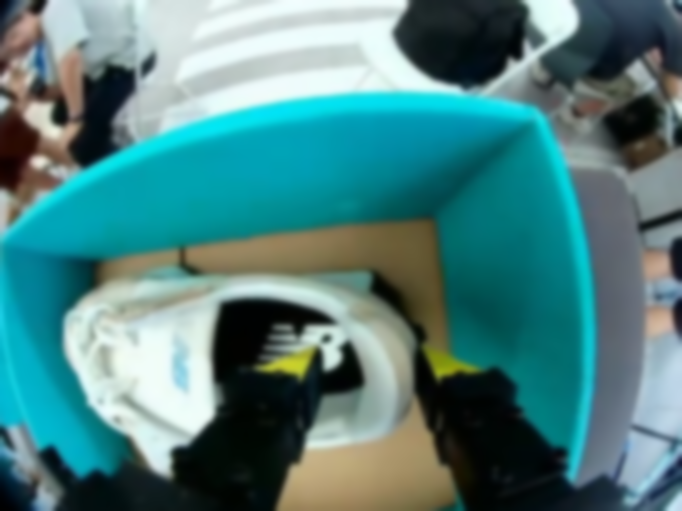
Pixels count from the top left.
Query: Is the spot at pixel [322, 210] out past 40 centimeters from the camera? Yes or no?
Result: no
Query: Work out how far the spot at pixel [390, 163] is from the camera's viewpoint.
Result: 10.8 centimeters
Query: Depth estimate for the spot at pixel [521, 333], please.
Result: 9.8 centimeters
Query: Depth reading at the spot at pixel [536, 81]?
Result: 106.4 centimeters
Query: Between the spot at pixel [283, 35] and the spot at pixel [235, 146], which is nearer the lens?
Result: the spot at pixel [235, 146]
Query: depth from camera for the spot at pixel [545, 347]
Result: 8.0 centimeters
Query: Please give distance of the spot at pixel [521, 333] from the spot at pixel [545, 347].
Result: 1.8 centimeters
